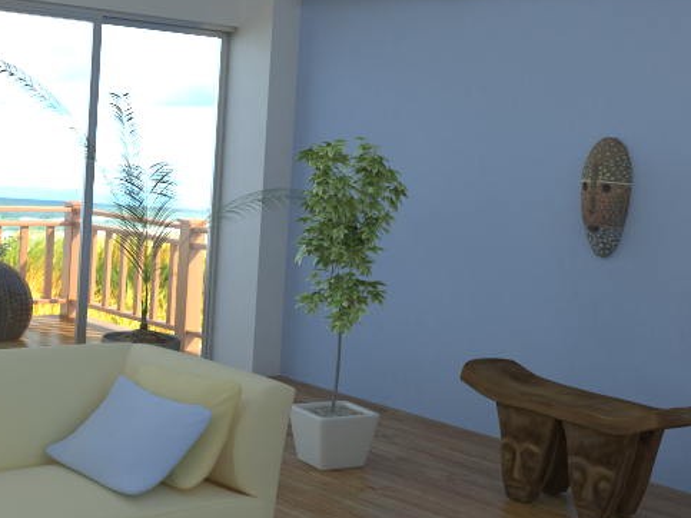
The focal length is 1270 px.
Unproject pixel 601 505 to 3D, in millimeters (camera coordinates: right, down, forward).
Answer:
(962, 924, 4783)

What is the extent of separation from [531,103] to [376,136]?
3.56 ft

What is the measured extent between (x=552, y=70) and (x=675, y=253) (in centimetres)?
108

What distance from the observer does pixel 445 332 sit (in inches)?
252

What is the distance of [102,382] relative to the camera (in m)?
4.23

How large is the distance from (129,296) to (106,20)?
1.54 metres

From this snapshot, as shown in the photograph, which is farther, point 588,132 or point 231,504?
point 588,132

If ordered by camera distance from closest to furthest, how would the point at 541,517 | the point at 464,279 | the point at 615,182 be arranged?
the point at 541,517 < the point at 615,182 < the point at 464,279

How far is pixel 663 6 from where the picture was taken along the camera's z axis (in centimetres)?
538

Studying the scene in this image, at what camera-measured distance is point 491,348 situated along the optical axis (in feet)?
20.3

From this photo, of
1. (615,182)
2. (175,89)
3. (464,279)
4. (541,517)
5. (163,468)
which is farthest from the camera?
(175,89)

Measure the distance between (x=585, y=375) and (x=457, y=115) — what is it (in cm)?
147

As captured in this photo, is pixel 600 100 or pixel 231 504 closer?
pixel 231 504

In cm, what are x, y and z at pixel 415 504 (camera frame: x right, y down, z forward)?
(27, 95, 498)

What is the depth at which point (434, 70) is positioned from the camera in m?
6.43

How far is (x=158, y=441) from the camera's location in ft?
12.2

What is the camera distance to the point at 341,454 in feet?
17.7

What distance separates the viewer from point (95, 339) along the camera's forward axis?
23.2 ft

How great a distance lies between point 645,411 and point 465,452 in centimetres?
123

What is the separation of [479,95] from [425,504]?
7.10 feet

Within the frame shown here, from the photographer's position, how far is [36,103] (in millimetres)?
6624

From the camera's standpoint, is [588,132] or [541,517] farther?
[588,132]

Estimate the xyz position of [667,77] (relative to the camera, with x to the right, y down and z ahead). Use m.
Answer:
(1.38, -0.78, 5.38)
